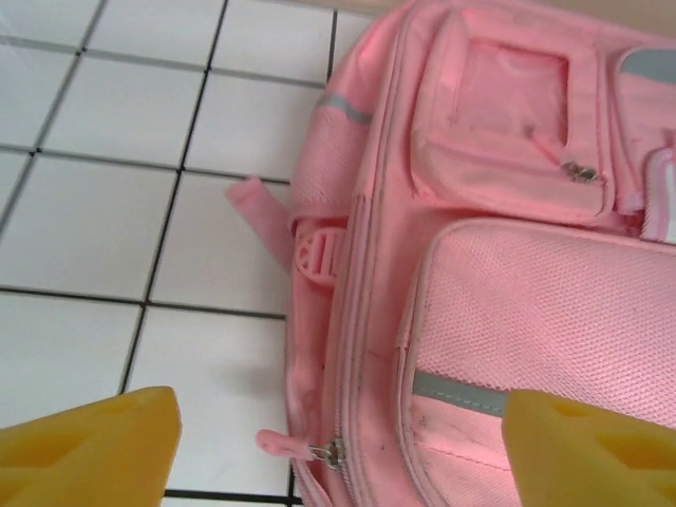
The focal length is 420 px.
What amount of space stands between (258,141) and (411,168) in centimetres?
13.6

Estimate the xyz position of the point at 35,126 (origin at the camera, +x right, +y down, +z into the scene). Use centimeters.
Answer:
(-21.6, -9.3, 29.7)

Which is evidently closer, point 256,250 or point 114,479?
point 114,479

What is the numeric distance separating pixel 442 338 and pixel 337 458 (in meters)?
0.067

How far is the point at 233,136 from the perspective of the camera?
0.314m

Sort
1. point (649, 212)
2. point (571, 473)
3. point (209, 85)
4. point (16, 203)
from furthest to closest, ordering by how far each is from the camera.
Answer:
1. point (209, 85)
2. point (16, 203)
3. point (649, 212)
4. point (571, 473)

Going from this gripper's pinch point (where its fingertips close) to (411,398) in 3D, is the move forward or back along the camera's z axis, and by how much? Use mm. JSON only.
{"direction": "forward", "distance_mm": 70}

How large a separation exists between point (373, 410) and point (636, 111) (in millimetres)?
241

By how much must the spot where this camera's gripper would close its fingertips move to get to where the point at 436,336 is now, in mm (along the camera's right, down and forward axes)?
(40, -1, 78)

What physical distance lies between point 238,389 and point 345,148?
0.517ft

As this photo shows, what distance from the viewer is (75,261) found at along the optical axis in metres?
0.259

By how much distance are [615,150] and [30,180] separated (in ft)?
1.216

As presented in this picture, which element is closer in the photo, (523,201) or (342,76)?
(523,201)

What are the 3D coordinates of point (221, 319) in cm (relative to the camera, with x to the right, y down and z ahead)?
(-7.0, 3.9, 25.6)

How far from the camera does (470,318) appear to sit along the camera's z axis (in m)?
0.176

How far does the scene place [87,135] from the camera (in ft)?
0.980

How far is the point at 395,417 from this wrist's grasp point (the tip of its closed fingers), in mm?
78

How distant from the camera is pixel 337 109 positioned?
0.888ft

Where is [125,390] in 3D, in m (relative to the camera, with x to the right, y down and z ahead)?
(-0.118, 0.075, 0.233)

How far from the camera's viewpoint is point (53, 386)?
229 mm

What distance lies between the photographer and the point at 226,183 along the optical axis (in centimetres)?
29.6

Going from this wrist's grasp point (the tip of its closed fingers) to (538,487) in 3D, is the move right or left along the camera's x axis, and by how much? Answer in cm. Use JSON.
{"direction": "right", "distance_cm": 3.8}

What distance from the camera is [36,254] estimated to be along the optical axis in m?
0.258

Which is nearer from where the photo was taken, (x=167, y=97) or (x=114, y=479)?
(x=114, y=479)

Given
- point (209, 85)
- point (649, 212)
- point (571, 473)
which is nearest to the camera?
point (571, 473)

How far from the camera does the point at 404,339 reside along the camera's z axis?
175 millimetres

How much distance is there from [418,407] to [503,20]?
0.258 metres
